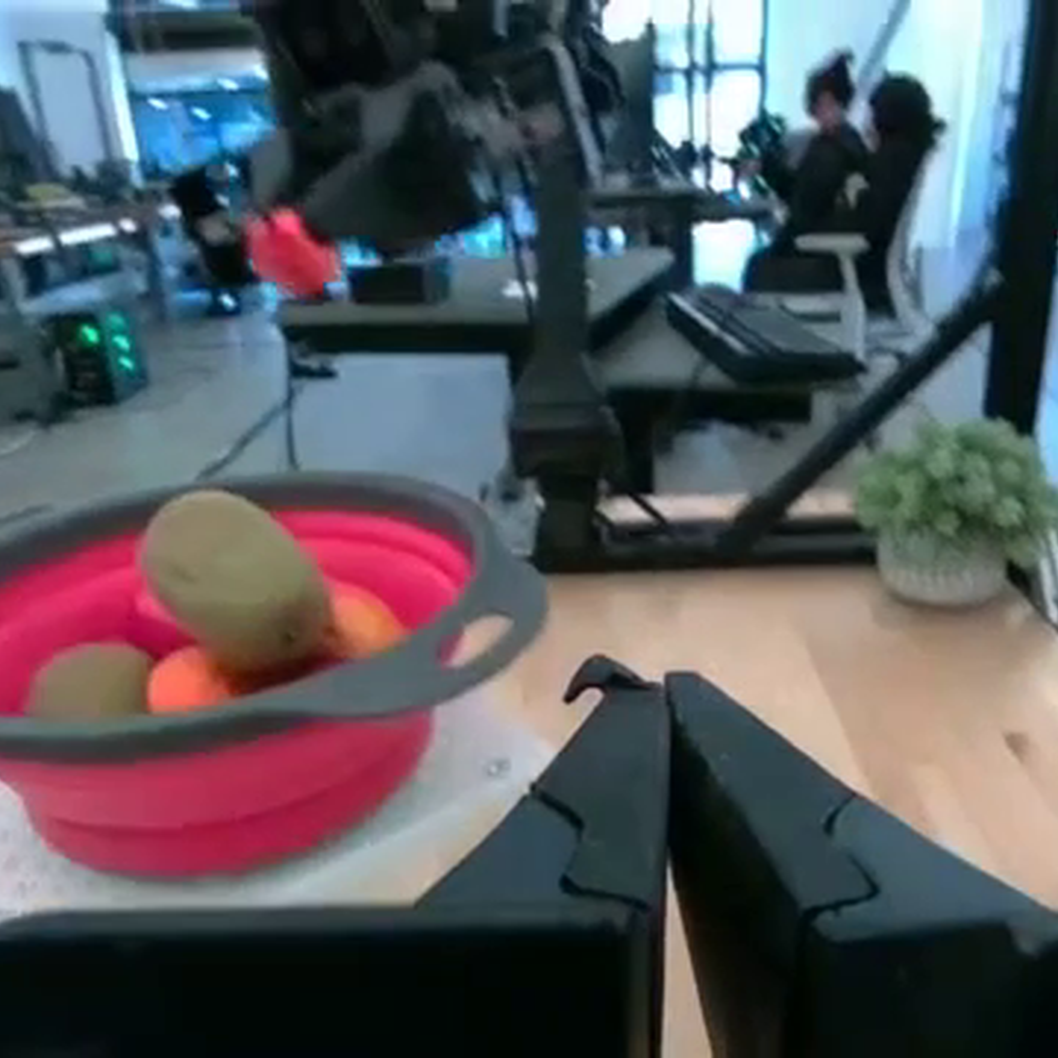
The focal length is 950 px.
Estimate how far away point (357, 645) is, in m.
0.336
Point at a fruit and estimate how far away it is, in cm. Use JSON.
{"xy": [92, 680], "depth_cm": 31.7}
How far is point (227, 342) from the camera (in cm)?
562.7
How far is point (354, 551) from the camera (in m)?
0.397
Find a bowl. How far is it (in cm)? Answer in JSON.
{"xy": [210, 792], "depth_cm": 25.9}
